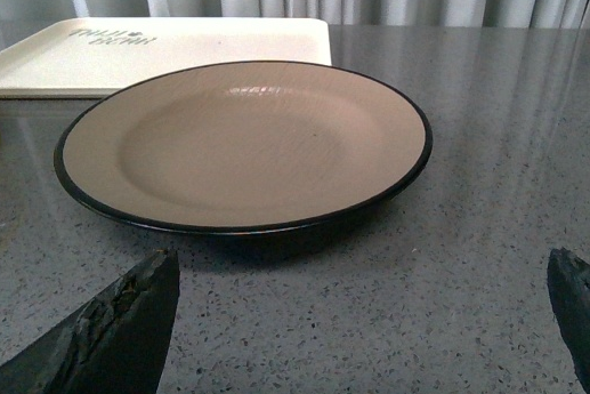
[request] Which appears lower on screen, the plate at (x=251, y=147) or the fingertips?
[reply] The fingertips
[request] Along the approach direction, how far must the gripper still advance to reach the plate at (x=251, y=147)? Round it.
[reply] 0.20 m
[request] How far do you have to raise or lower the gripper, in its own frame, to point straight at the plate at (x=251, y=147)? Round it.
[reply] Down by 0.08 m
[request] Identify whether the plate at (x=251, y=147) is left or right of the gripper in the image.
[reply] Left
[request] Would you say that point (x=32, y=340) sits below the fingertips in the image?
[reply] Yes
